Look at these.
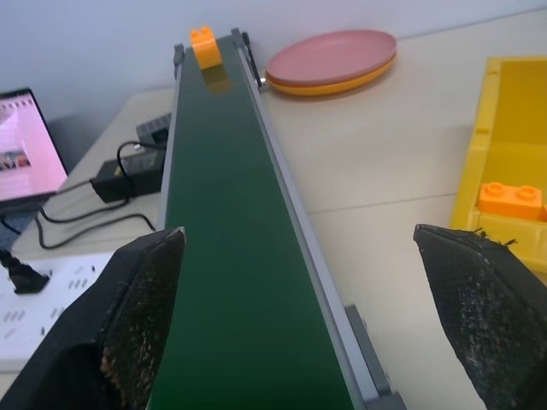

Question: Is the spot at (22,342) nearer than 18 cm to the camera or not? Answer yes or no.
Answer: No.

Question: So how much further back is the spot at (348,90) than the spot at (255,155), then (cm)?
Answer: ~21.0 cm.

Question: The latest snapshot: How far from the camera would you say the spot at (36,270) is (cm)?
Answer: ~30.2 cm.

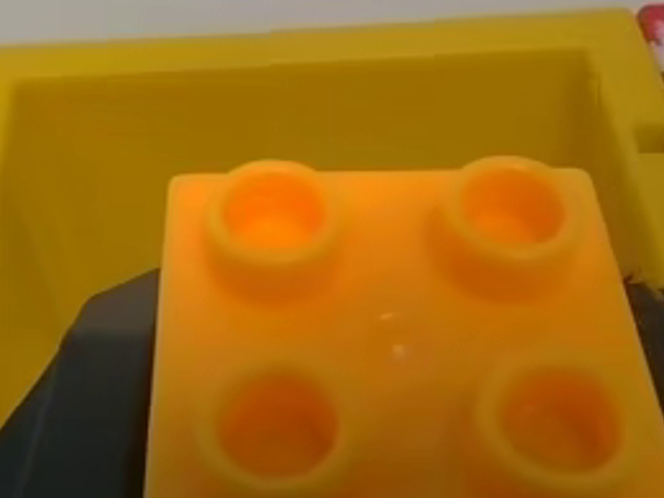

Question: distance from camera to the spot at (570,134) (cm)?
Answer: ~17.8 cm.

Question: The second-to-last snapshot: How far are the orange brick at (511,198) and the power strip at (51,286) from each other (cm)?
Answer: ~35.2 cm.

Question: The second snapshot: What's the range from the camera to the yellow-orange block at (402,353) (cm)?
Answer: ~6.8 cm.

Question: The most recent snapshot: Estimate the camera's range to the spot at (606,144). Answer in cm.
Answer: ~16.3 cm.

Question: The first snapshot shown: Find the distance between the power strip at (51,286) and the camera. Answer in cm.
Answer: ~28.2 cm.

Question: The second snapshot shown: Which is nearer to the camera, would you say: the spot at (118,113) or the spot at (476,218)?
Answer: The spot at (476,218).

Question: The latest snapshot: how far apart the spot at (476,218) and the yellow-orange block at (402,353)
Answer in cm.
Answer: ~1.5 cm.

